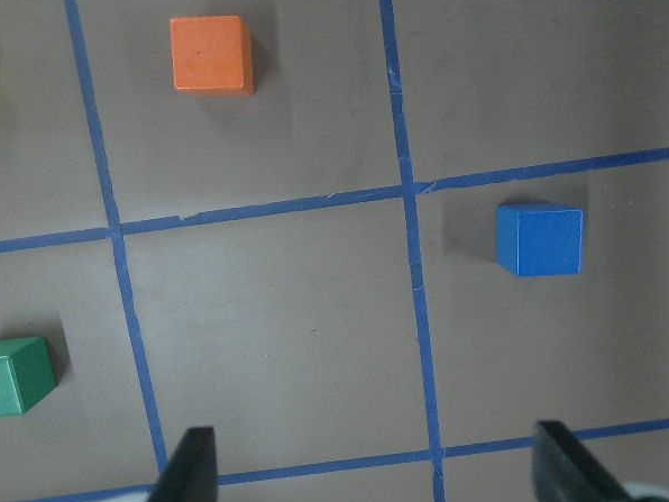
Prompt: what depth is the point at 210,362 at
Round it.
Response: 46 centimeters.

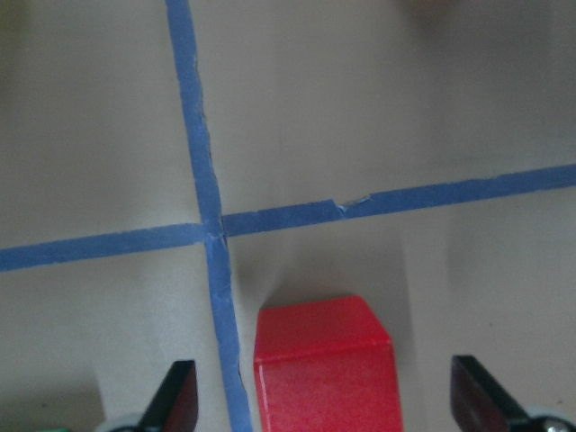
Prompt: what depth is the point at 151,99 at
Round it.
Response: 18 centimeters.

